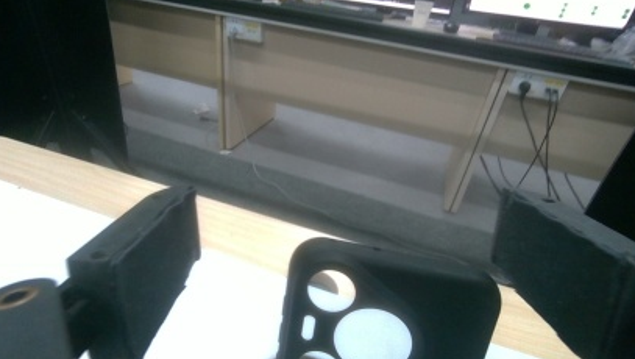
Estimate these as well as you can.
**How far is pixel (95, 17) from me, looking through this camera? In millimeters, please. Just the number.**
1104

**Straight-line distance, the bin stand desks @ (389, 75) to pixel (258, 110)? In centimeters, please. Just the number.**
85.2

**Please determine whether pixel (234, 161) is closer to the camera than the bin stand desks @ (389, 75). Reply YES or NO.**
NO

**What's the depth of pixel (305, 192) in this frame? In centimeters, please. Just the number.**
161.9

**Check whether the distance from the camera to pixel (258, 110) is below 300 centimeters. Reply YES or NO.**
YES

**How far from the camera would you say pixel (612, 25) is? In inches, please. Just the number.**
54.6

